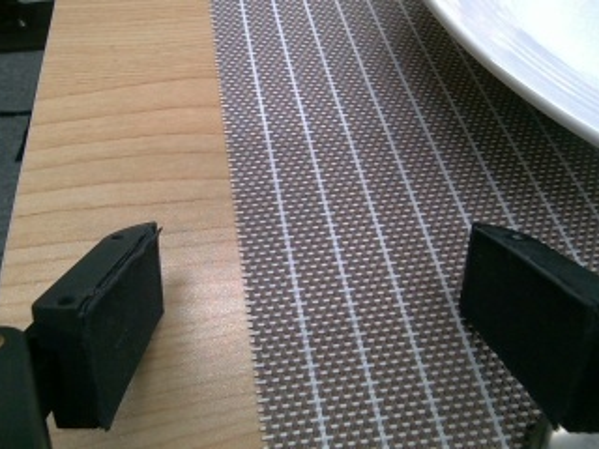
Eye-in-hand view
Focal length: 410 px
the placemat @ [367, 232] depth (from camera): 114 millimetres
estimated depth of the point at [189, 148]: 125 millimetres
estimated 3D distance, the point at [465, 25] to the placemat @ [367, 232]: 57 millimetres
